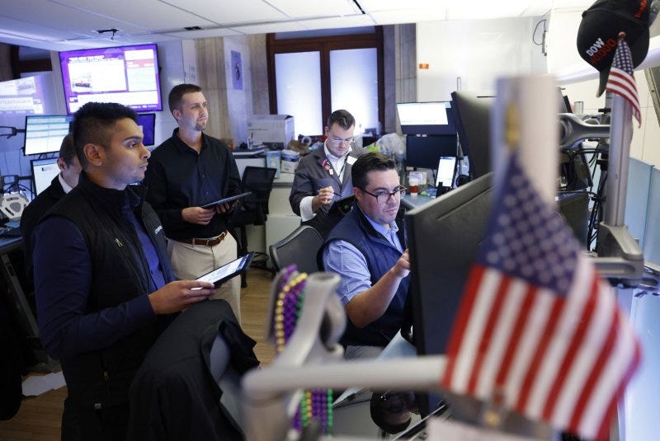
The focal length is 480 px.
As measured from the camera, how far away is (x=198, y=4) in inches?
157

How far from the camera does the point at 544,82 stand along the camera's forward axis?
0.97ft

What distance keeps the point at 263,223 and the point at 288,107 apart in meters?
3.35

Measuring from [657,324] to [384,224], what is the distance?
0.98 metres

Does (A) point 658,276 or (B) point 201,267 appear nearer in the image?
(A) point 658,276

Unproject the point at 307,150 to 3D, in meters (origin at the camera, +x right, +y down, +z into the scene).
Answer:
(-0.24, -0.76, 5.23)

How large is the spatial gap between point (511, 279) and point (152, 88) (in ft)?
20.6

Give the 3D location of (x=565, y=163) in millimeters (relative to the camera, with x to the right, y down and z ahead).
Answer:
(707, -171, 1456)

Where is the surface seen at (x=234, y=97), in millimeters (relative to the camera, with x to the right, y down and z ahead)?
(-1293, -1668, 6582)

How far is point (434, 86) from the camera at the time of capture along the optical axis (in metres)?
5.27

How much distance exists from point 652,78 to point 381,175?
0.89 m

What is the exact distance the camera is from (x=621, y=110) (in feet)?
2.71

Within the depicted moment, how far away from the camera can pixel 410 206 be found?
3.05 metres

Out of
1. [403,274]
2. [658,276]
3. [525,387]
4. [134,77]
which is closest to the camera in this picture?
[525,387]

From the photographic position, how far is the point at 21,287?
3.25 m

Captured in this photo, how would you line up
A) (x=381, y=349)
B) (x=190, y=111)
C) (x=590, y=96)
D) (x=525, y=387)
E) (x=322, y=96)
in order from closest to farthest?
1. (x=525, y=387)
2. (x=381, y=349)
3. (x=190, y=111)
4. (x=590, y=96)
5. (x=322, y=96)

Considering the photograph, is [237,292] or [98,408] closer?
[98,408]

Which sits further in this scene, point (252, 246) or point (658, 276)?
point (252, 246)

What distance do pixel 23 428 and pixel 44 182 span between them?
1945mm

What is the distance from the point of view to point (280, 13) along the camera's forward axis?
4.46 meters

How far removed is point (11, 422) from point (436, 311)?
274 centimetres

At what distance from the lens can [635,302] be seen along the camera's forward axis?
5.74ft

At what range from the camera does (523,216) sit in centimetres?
32
